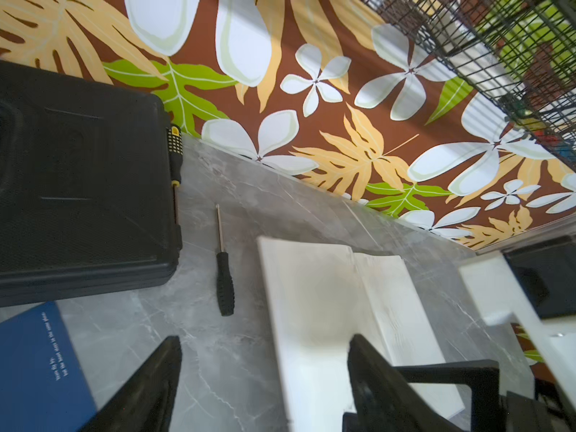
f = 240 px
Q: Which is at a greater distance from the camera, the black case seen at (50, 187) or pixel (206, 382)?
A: pixel (206, 382)
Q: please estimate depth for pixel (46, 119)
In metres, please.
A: 0.217
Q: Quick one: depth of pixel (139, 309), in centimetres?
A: 24.5
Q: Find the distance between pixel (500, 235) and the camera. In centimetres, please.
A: 71.2
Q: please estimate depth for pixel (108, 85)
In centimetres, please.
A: 27.3
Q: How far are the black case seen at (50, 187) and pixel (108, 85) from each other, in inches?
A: 5.8
